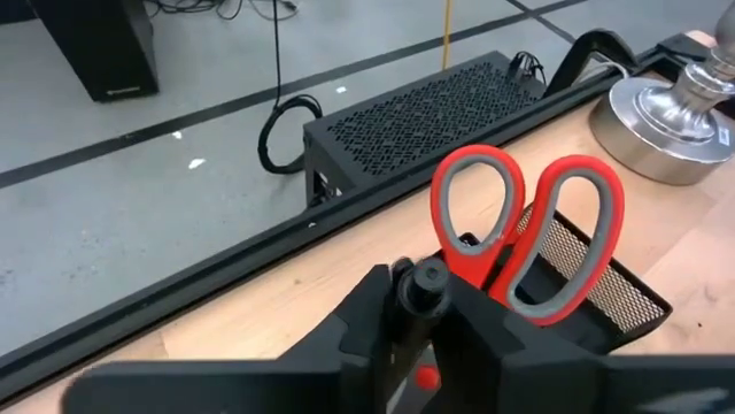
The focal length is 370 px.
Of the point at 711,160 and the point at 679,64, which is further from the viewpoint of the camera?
the point at 679,64

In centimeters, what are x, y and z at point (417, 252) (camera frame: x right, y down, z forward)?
(3.5, 3.1, 28.0)

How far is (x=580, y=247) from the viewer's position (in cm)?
25.0

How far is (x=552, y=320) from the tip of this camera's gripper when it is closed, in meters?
0.079

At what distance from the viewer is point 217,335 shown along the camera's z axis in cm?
23.2

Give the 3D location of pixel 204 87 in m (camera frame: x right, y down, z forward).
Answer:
(-0.741, -0.549, 1.655)

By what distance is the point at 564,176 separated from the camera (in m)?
0.140

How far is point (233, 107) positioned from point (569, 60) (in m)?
1.429

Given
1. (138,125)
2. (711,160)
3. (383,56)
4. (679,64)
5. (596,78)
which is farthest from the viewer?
(383,56)

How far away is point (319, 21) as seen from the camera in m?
2.035

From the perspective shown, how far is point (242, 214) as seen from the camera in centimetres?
130.5

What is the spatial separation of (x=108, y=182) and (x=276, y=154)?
0.600 meters

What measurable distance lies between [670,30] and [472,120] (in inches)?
101.77

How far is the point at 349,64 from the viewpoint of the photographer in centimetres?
184.3

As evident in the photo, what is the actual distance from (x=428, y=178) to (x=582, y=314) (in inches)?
5.94

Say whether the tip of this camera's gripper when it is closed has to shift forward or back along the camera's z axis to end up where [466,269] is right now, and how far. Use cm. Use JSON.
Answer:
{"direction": "forward", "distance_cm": 4.7}

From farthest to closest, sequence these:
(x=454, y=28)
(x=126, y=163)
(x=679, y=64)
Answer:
(x=454, y=28) → (x=126, y=163) → (x=679, y=64)

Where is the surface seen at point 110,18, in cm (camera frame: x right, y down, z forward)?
(-93.4, -68.9, 132.2)

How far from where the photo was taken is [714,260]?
12.29 inches

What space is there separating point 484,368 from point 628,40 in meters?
2.943

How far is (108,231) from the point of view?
1.219m

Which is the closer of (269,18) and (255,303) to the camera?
(255,303)

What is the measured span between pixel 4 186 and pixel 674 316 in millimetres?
1805

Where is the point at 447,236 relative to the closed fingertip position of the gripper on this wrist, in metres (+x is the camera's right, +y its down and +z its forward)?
(0.022, -0.008, 0.048)

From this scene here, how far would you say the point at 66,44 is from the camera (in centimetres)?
132.6

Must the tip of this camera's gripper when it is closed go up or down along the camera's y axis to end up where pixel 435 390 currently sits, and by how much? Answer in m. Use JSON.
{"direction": "down", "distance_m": 0.055}

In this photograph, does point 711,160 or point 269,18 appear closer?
point 711,160
